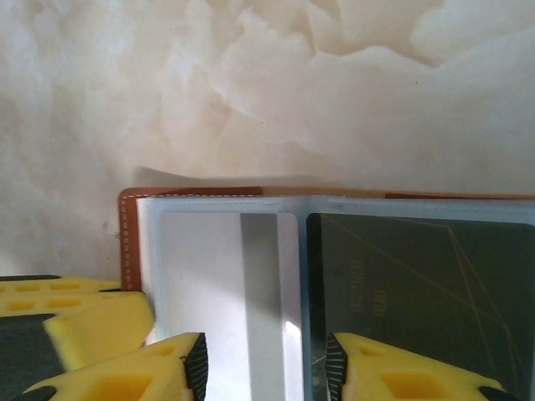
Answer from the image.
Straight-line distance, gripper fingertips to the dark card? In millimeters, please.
48 mm.
